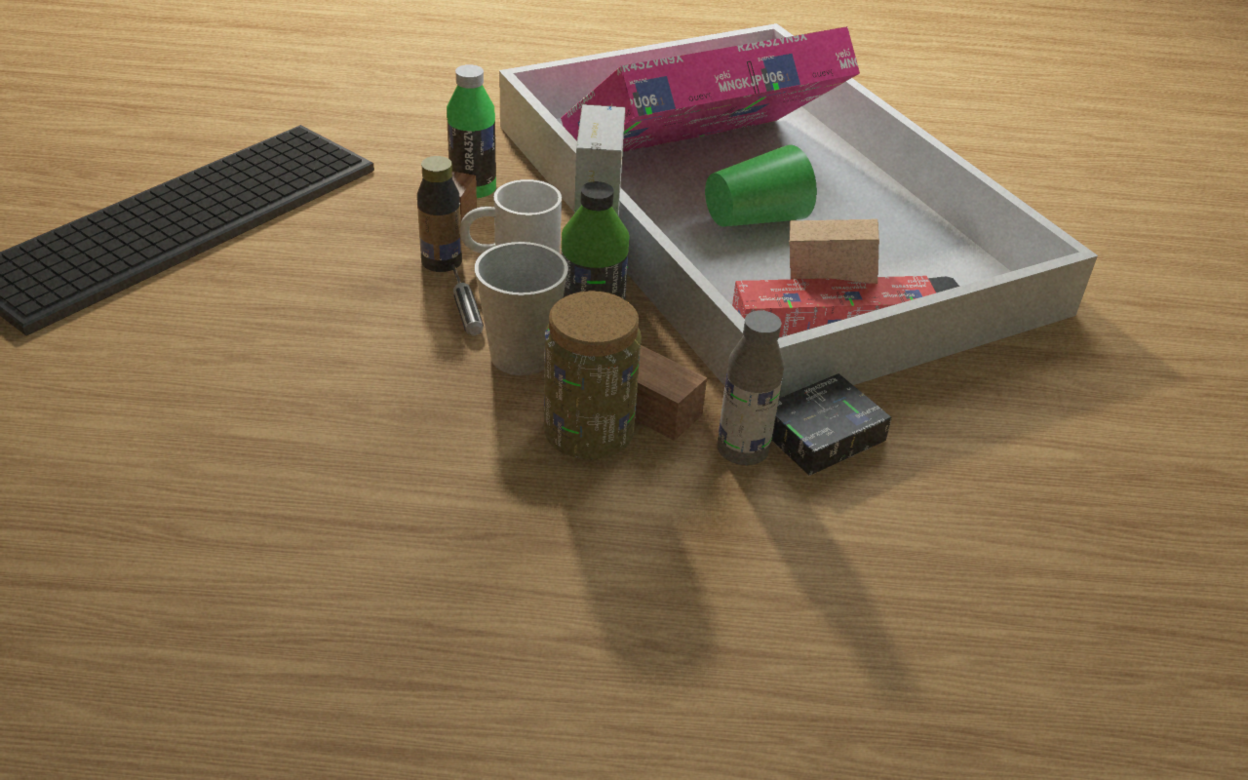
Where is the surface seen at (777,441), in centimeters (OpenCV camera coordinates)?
(13.7, 4.6, 107.4)

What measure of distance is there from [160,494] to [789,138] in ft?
2.906

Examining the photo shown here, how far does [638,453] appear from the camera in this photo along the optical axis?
3.480ft

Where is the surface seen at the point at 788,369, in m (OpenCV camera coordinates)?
(0.149, -0.019, 1.089)

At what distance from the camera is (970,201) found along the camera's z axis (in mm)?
1339

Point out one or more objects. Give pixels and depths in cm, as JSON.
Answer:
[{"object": "screwdriver", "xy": [467, 307], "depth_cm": 118.3}, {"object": "mug", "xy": [520, 223], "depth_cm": 121.4}]

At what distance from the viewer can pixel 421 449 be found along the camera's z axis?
1.050m

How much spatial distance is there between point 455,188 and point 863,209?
482 millimetres

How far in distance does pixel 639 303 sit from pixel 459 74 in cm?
32.1

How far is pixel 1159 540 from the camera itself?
3.323ft

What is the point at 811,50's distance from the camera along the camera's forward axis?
4.426 ft

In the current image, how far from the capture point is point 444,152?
4.753 feet

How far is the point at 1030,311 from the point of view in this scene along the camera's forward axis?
47.78 inches

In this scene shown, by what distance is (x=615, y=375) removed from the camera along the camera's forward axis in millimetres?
990

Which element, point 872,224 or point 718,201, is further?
point 718,201

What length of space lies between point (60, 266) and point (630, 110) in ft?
1.961

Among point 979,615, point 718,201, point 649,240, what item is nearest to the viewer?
point 979,615

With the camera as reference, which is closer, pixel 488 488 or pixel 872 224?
pixel 488 488
